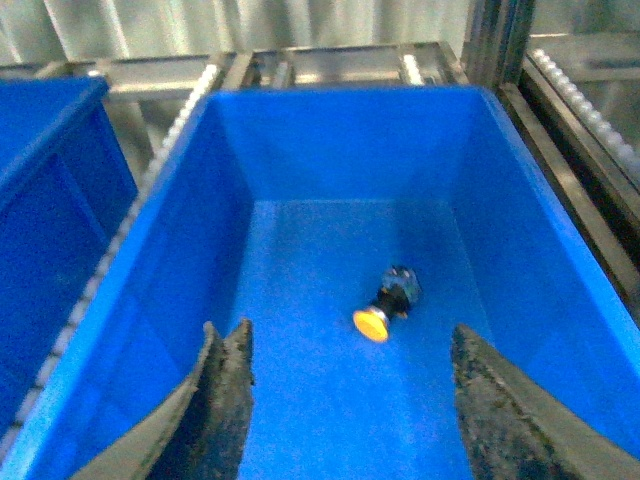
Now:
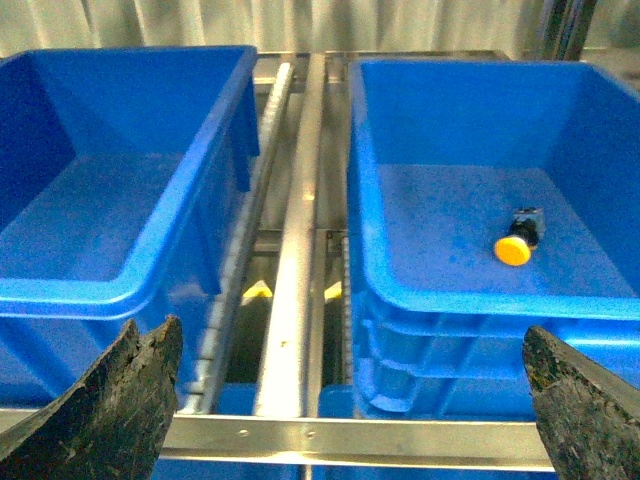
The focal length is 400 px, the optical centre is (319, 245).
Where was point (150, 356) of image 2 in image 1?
on the gripper
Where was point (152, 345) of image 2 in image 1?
on the gripper
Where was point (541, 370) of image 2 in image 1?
on the gripper
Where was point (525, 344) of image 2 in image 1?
on the gripper
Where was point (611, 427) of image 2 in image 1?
on the gripper
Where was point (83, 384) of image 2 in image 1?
on the gripper
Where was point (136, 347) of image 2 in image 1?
on the gripper
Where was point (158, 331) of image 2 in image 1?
on the gripper
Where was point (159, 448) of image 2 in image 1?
on the gripper
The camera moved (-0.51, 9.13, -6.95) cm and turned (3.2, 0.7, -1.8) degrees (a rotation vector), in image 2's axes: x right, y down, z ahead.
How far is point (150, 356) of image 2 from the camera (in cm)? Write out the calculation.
In image 1: it moves with the camera, so can't triangulate
Depth by eye ≈ 8.5 cm
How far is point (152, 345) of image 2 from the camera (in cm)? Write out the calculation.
In image 1: it moves with the camera, so can't triangulate
Depth by eye ≈ 8.7 cm
